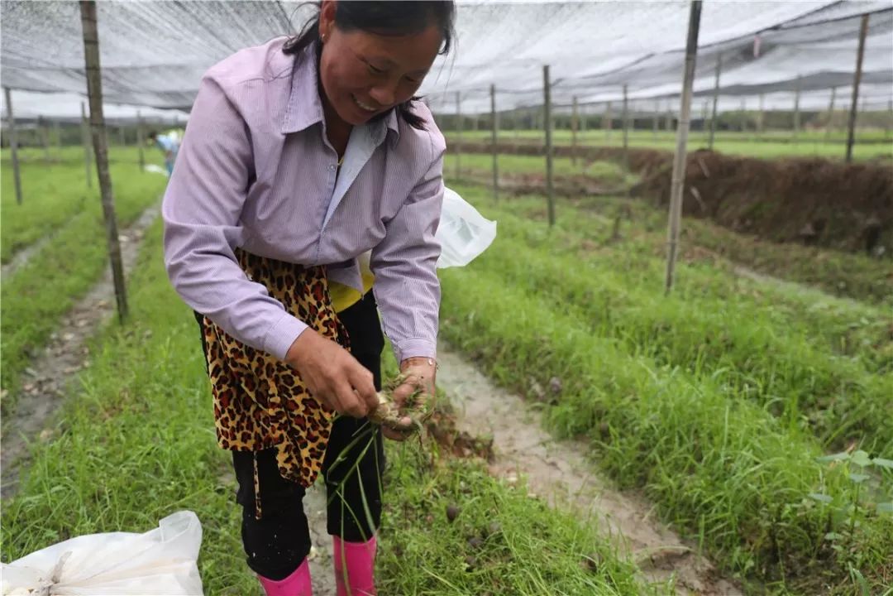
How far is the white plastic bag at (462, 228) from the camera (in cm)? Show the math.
Endpoints: (445, 187), (445, 269)
Actual span ≈ 29.3 cm
Span in pixels = 269 - 187 = 82 px
Focal length ≈ 630 px
Depth = focal length × actual span / span in pixels = 630 × 29.3 / 82 = 225.1 cm
